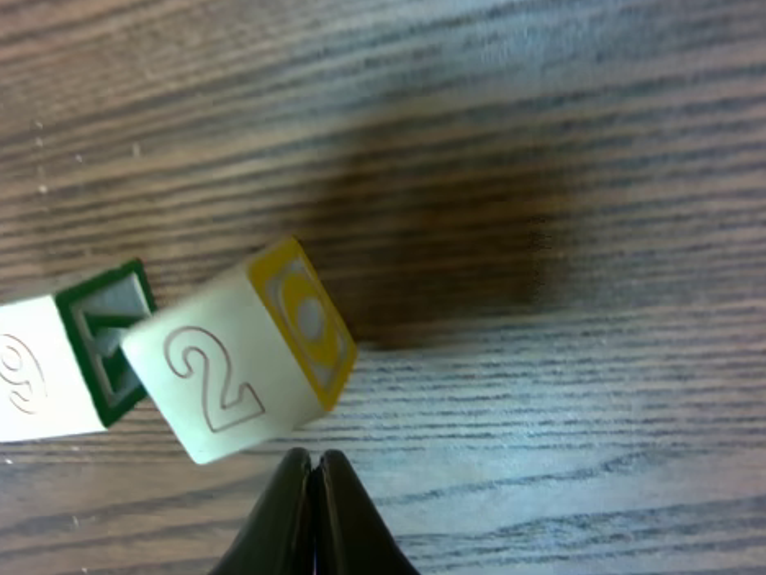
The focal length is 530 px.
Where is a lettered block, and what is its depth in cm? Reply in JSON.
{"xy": [243, 354], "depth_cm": 9.0}
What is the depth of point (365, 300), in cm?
11.6
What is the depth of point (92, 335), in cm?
10.8
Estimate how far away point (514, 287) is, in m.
0.107
